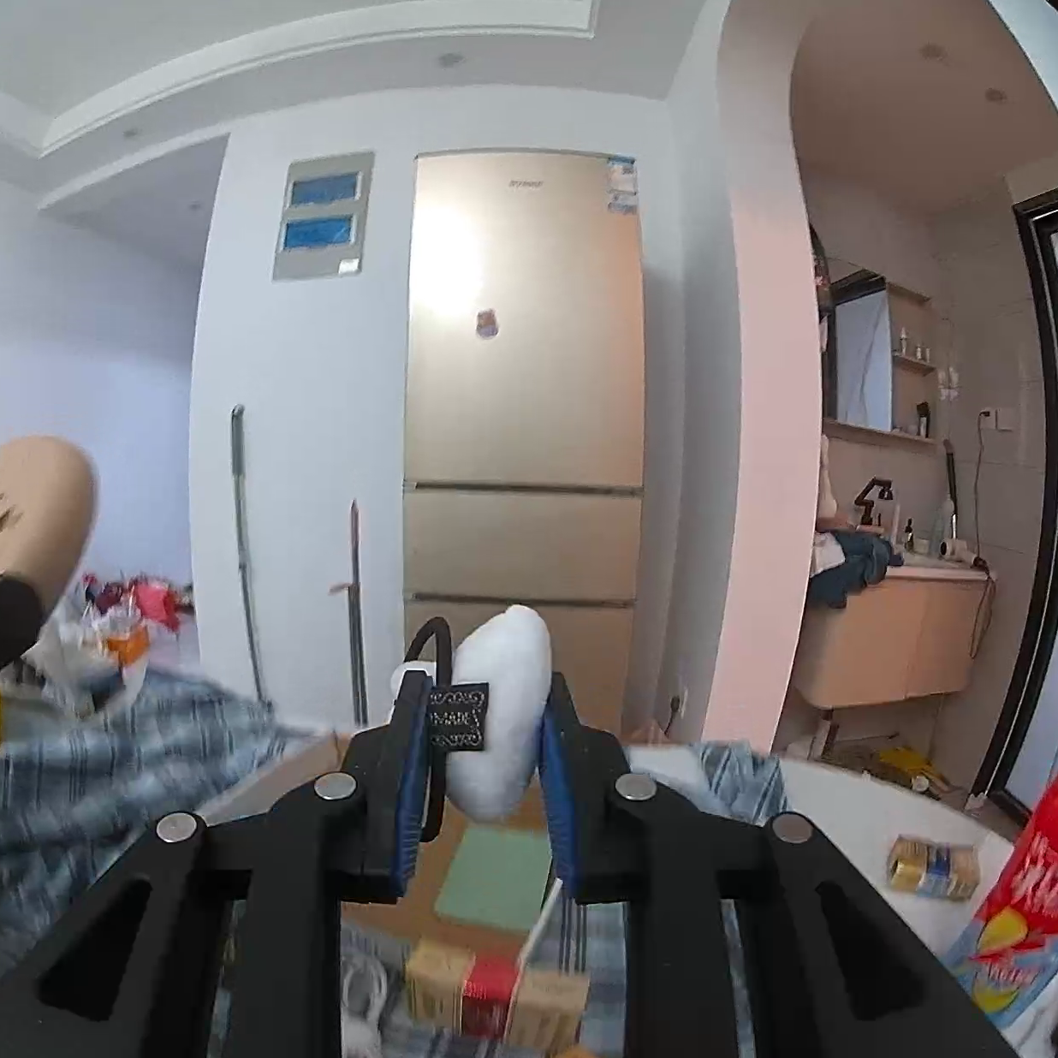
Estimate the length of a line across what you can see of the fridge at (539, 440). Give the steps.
Actual span: about 51.4 cm
Edge pixels: (405, 437), (643, 443)
Apparent span = sqrt((643 - 405)^2 + (443 - 437)^2) = 238 px
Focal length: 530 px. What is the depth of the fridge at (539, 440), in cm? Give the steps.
Depth = focal length * actual span / apparent span = 530 * 51.4 / 238 = 114.5 cm
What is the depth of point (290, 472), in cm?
167.3
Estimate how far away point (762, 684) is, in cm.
122.0
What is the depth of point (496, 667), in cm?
10.4
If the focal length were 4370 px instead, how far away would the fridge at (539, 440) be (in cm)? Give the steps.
Depth = focal length * actual span / apparent span = 4370 * 51.4 / 238 = 943.8 cm
